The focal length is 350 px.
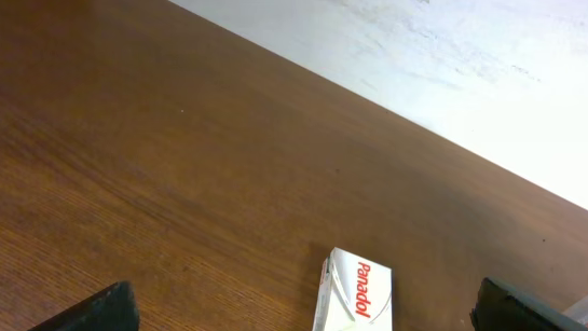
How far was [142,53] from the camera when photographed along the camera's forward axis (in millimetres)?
468

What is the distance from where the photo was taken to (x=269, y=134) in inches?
16.56

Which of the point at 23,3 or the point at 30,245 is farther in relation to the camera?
the point at 23,3

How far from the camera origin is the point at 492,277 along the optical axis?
355 millimetres

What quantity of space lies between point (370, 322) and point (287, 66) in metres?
0.46

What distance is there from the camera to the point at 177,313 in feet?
0.75

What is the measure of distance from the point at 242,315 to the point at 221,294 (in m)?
0.02

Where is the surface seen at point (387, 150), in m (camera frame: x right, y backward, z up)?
(0.133, -0.491, 0.021)

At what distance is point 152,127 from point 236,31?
333 millimetres

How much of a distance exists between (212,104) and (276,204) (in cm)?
16.9

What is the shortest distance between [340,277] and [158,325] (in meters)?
0.13

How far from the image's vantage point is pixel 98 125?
0.34 metres

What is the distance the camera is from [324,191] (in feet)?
1.23

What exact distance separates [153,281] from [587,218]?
0.65 metres

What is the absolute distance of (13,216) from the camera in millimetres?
243

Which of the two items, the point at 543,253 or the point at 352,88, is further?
the point at 352,88

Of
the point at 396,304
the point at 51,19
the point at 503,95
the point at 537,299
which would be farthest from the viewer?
the point at 503,95

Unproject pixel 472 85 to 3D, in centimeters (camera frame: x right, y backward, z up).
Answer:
(27.8, -53.5, 12.5)

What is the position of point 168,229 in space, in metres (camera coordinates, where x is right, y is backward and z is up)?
(-0.097, -0.274, -0.049)

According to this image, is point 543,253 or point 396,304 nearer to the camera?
point 396,304

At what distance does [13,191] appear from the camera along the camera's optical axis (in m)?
0.26

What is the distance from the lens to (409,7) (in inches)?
20.20

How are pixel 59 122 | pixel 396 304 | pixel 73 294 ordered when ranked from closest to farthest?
pixel 73 294 < pixel 396 304 < pixel 59 122
